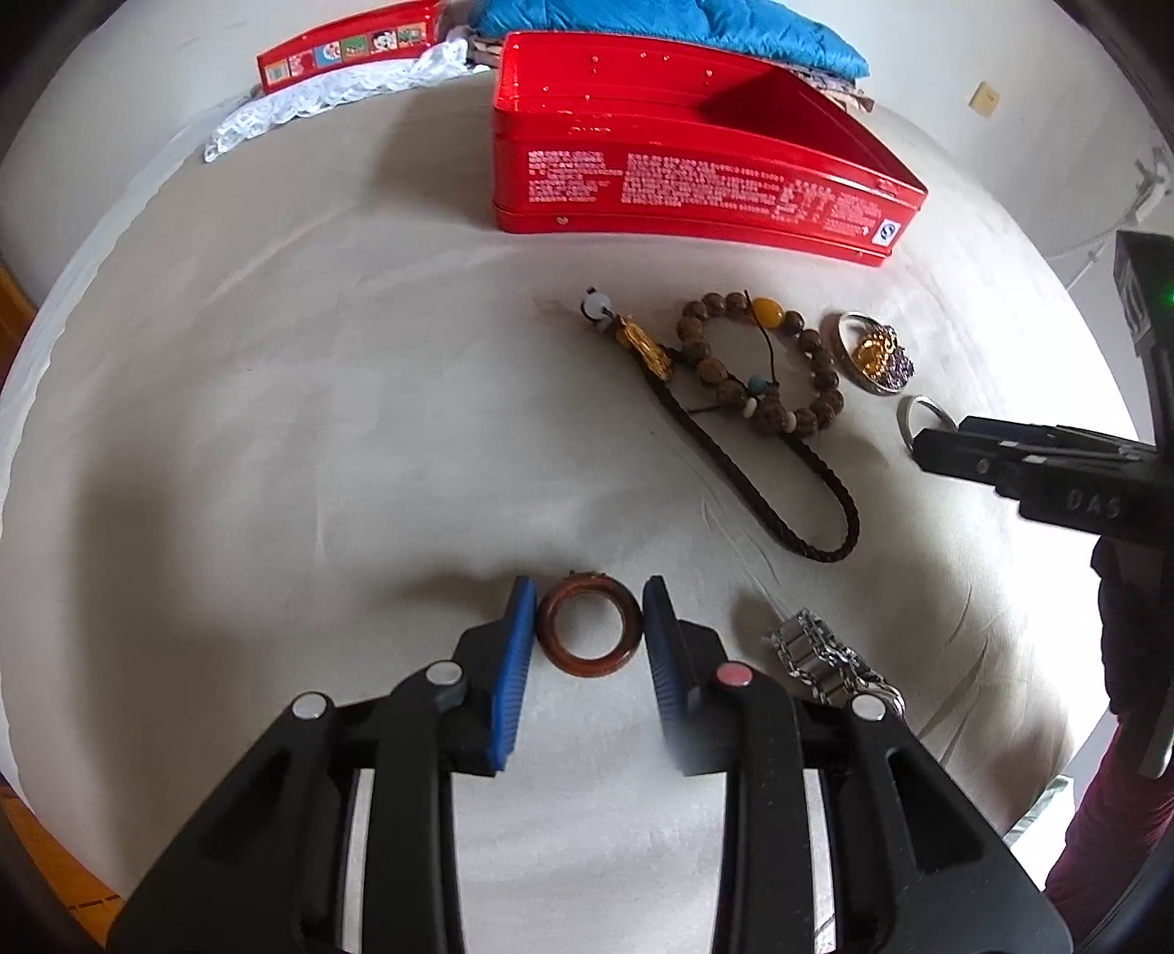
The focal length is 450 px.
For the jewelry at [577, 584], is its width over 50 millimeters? no
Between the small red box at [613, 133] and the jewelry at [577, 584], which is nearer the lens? The jewelry is closer to the camera.
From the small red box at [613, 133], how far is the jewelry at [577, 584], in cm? 17.8 centimeters or so.
